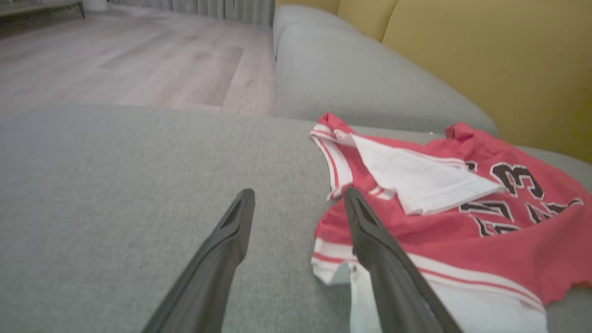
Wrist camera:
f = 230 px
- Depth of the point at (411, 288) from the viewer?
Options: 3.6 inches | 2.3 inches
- 2.3 inches
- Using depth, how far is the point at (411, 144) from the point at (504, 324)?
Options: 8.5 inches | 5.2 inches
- 8.5 inches
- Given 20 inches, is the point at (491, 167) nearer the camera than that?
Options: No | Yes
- Yes
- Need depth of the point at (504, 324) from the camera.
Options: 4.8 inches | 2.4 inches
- 4.8 inches
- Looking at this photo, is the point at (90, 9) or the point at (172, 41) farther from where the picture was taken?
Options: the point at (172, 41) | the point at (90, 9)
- the point at (90, 9)
